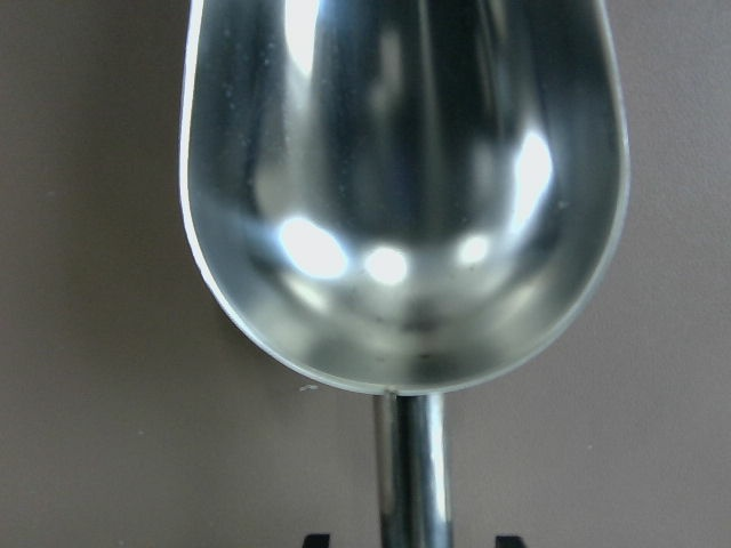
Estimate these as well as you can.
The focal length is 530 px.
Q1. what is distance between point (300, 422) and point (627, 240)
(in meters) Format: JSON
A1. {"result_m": 0.12}

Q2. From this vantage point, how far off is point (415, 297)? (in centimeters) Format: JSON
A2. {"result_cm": 14}

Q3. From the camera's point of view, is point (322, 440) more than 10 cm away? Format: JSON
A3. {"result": true}

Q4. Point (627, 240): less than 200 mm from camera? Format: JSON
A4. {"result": true}

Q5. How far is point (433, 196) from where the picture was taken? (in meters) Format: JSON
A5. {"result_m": 0.14}

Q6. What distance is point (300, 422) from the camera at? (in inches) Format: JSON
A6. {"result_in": 7}

